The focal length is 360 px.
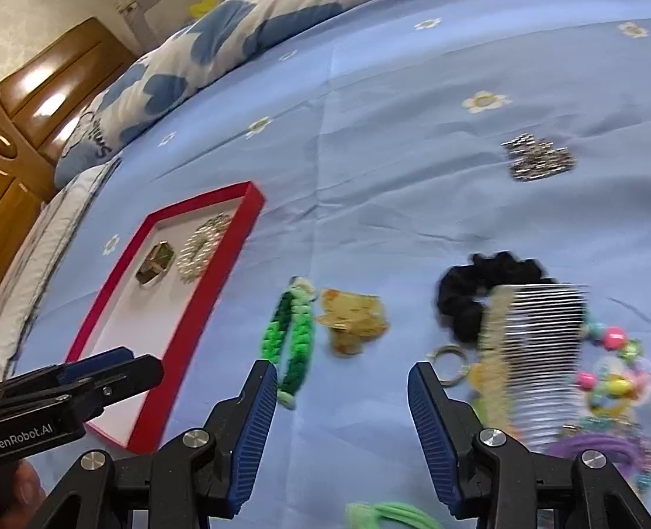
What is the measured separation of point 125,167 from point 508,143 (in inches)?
34.19

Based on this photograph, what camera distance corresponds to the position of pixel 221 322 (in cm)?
29.3

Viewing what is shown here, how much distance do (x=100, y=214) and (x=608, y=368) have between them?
86.7 cm

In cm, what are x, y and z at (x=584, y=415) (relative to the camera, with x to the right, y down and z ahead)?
(12.3, 7.1, 12.8)

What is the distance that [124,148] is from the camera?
0.928 m

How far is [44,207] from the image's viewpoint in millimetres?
960

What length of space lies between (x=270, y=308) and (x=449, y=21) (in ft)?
1.783

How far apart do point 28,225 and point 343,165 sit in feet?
3.850

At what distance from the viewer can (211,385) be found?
25.4 cm

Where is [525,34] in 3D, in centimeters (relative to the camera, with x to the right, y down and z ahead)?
(27.0, -32.0, 36.4)

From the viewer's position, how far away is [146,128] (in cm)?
90.7

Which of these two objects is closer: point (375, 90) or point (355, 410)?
point (355, 410)

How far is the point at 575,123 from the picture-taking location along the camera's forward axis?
9.60 inches

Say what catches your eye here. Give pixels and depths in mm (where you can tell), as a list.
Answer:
- metal ring (446,360)
- clear comb (534,342)
- black scrunchie (481,293): 192 mm
- green braided bracelet (298,337)

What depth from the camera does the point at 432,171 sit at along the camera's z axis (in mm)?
287

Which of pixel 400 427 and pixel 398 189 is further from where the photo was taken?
pixel 398 189

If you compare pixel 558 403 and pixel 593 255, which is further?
pixel 593 255

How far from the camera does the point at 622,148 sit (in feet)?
0.673
